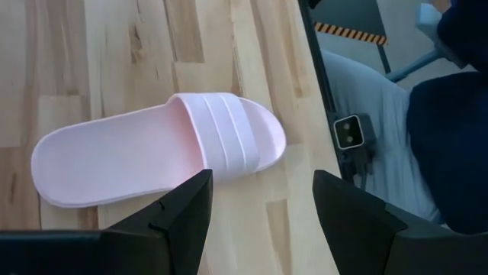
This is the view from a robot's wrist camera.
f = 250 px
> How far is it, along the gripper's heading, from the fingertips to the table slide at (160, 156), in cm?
Around 13.5 cm
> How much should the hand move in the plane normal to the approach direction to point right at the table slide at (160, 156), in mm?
98 mm to the left, 48 mm down
